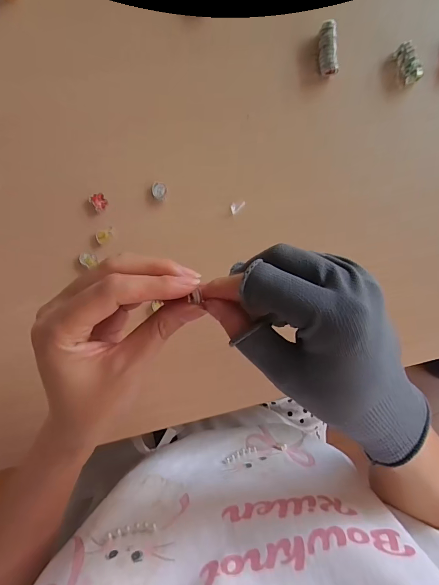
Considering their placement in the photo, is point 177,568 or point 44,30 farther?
point 44,30

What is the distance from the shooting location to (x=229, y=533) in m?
0.222

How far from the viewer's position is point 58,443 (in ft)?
0.693

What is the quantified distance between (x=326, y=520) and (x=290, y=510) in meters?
0.023

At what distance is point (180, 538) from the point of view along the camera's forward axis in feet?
0.722

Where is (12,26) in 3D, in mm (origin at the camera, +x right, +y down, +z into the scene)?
(-170, -218, 286)

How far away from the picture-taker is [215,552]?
8.37 inches

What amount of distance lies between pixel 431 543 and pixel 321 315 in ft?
0.717

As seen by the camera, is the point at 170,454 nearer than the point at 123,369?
No

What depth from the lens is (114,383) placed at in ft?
0.639

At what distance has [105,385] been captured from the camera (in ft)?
0.635

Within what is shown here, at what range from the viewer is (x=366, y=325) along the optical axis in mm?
161

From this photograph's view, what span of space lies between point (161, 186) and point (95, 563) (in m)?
0.267

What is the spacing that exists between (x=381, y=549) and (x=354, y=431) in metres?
0.084

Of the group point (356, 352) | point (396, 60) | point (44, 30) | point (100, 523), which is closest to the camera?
point (356, 352)

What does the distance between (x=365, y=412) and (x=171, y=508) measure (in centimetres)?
15.9

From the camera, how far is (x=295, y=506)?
234 mm

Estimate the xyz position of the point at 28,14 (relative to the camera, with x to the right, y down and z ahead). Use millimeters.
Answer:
(-157, -228, 285)

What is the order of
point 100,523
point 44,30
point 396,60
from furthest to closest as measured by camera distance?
point 396,60 → point 44,30 → point 100,523

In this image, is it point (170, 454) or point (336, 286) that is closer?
point (336, 286)

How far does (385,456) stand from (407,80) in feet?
1.087

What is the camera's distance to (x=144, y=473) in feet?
0.930

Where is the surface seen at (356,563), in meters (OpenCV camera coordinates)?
(0.078, 0.153, 0.197)
